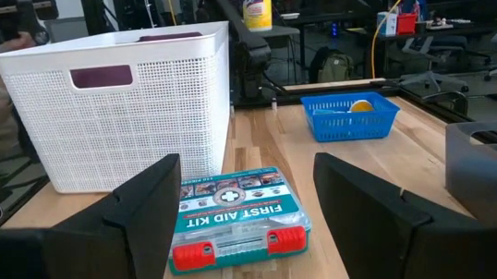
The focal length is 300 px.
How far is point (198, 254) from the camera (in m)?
0.278
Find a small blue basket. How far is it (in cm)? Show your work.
Location: (343, 126)
Endpoints: (308, 119), (396, 113)
Span in pixels = sqrt((396 - 308)**2 + (119 - 113)**2) = 88 px
Physical span ~ 14.7 cm
Depth = focal length * physical span / span in pixels = 300 * 14.7 / 88 = 50.1 cm
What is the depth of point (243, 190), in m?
0.343
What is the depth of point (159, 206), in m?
0.079
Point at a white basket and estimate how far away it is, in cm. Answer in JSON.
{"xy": [104, 129], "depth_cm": 41.1}
